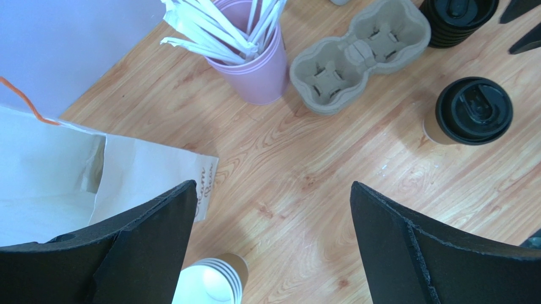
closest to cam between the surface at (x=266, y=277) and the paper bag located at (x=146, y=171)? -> paper bag located at (x=146, y=171)
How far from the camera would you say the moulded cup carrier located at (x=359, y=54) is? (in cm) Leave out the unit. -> 40.8
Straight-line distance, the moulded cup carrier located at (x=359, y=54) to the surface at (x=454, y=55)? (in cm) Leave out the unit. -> 17.6
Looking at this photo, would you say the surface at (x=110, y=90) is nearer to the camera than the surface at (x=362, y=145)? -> nope
